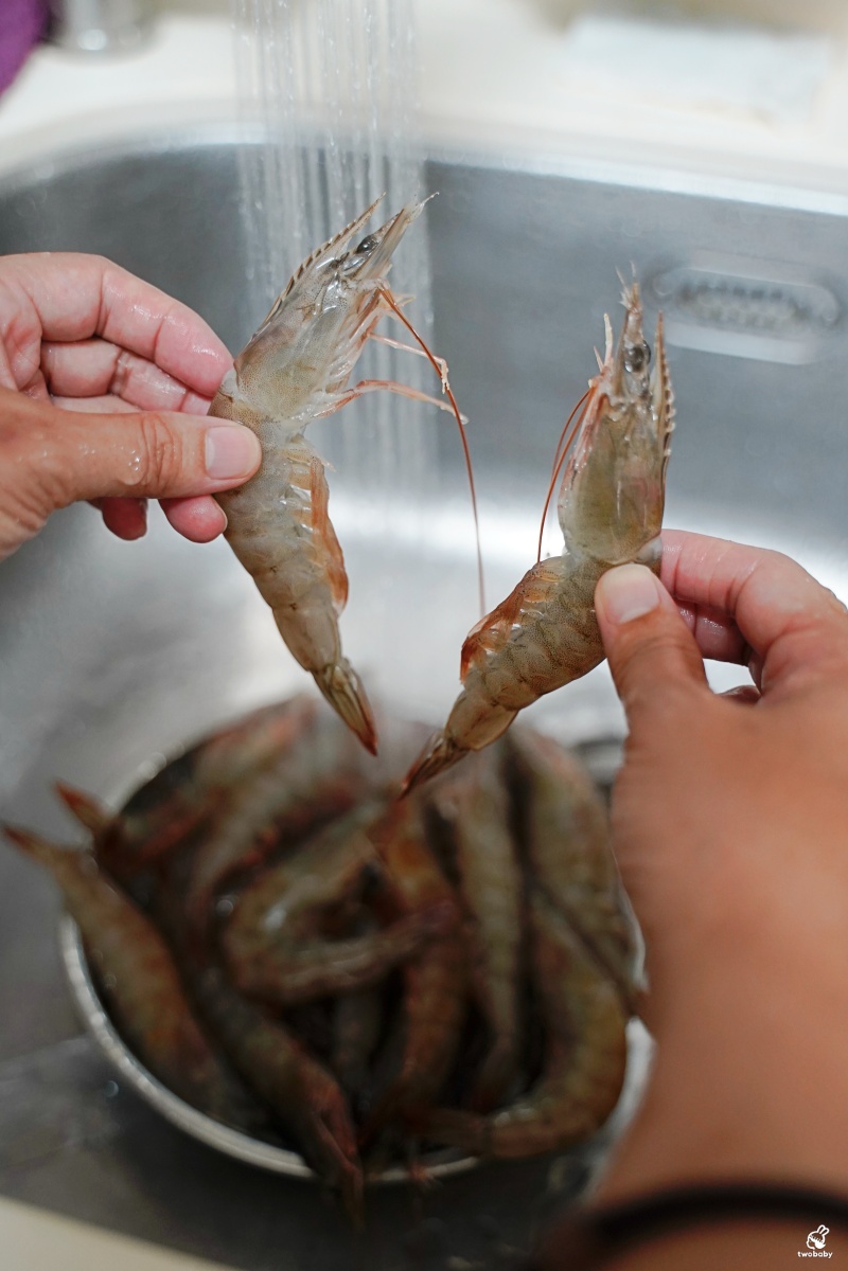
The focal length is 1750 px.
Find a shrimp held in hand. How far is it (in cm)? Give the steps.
Pixel: (290, 464)
Edges: (336, 235), (363, 743)
Size in the image = sqrt((363 - 336)^2 + (743 - 235)^2) = 509 px
Actual size: about 15.4 cm
Depth = focal length * actual size / size in the image = 1750 * 15.4 / 509 = 52.9 cm
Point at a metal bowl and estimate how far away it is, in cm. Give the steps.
Pixel: (189, 1112)
Edges: (63, 960), (447, 1177)
Size in the image = sqrt((447 - 63)^2 + (1177 - 960)^2) = 441 px
Actual size: about 14.6 cm
Depth = focal length * actual size / size in the image = 1750 * 14.6 / 441 = 57.9 cm
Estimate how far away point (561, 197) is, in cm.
68.2
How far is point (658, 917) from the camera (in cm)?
41.3
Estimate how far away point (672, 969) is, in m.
0.41
